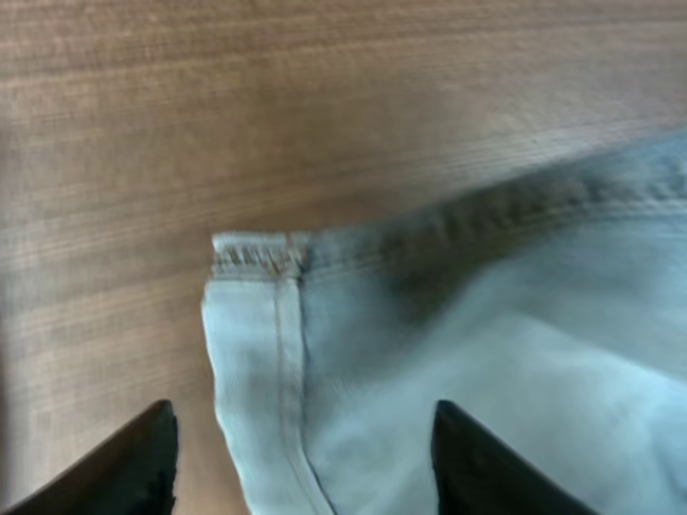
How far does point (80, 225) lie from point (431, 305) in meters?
0.12

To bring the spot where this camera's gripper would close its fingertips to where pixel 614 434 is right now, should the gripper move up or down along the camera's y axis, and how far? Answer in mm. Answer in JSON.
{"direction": "down", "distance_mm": 43}

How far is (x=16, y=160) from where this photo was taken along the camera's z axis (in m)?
0.13

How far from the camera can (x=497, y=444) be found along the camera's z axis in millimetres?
75

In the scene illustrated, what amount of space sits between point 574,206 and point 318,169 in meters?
0.11

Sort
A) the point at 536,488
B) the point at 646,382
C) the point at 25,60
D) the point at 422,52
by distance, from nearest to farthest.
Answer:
the point at 536,488 → the point at 25,60 → the point at 422,52 → the point at 646,382

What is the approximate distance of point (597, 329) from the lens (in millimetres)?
202

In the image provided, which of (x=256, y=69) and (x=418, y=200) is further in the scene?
(x=418, y=200)

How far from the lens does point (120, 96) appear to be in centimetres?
13.7

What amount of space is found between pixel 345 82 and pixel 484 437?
12.6 centimetres

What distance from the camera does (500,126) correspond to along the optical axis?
0.607 ft

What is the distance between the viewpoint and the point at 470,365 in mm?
184

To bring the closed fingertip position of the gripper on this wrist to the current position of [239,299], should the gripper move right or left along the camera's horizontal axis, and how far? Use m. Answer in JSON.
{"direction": "left", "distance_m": 0.026}

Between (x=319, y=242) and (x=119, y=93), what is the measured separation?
7.9cm

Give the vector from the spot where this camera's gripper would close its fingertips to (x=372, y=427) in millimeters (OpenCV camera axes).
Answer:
(19, 27, 74)

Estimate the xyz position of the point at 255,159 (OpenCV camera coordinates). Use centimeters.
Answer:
(-2.9, -3.3, 15.3)

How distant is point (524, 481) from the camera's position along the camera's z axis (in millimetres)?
64

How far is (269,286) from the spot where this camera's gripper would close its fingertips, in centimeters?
6.6

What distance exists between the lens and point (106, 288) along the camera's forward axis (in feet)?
0.46

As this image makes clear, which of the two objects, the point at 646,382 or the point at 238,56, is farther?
the point at 646,382

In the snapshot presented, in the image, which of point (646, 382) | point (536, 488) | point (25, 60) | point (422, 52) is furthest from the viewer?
point (646, 382)

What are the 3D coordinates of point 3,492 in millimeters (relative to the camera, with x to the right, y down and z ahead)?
(-104, 72, 133)

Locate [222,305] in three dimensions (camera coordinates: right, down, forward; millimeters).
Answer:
(-40, 16, 152)

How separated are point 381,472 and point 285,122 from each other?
0.428 feet

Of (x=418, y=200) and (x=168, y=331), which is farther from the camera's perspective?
(x=418, y=200)

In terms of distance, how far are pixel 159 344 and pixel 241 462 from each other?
0.05m

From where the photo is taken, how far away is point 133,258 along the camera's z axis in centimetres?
14.1
